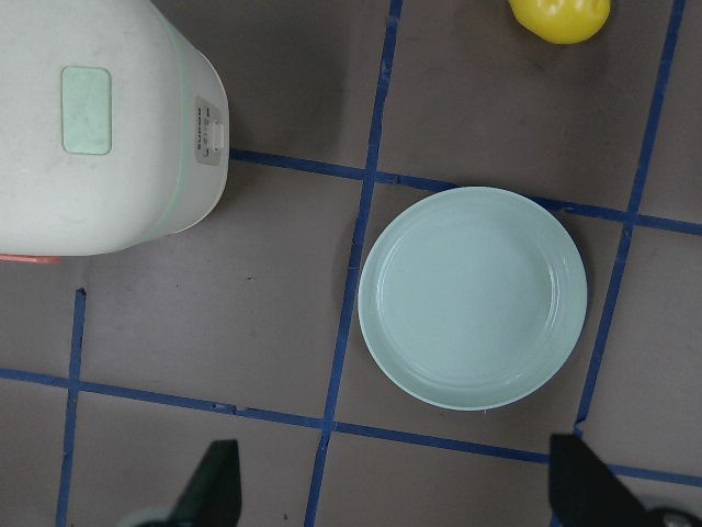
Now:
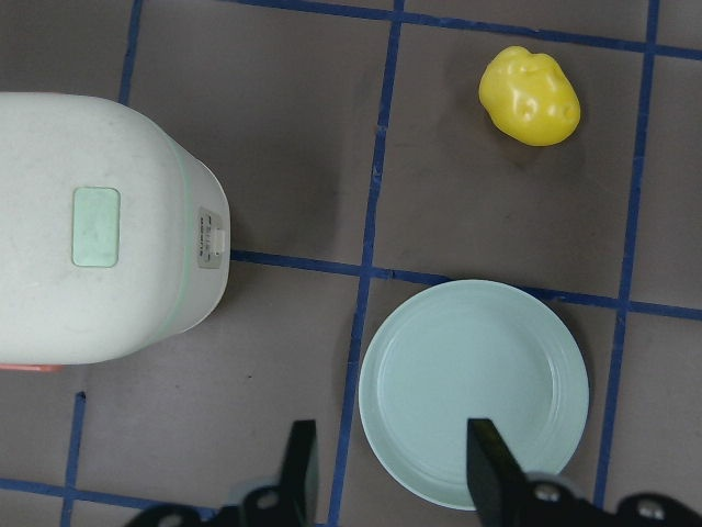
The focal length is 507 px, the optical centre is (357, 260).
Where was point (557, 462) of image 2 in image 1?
[549, 369]
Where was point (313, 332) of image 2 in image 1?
[314, 236]
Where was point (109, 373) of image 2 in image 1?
[108, 271]
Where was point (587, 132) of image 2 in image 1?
[614, 31]
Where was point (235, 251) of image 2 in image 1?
[234, 150]
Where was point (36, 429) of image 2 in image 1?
[39, 323]
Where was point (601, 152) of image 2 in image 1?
[627, 54]
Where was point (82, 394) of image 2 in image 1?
[82, 291]
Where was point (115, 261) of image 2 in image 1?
[108, 149]
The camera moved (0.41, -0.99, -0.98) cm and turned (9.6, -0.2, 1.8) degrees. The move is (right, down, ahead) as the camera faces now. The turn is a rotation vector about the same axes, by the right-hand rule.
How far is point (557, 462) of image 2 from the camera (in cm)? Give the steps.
In image 1: (549, 369)
Lens distortion: small
Corrected for the turn = (549, 369) rotated by (-9.6, 0.2, -1.8) degrees = (566, 456)
Disparity in x = 566 − 557 = 9 px, too small to triangulate
Depth ≈ 45.4 cm
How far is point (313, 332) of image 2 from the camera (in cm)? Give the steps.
In image 1: (314, 236)
Lens distortion: small
Corrected for the turn = (314, 236) rotated by (-9.6, 0.2, -1.8) degrees = (316, 323)
Disparity in y = 323 − 332 = -9 px, too small to triangulate
Depth ≈ 47.3 cm
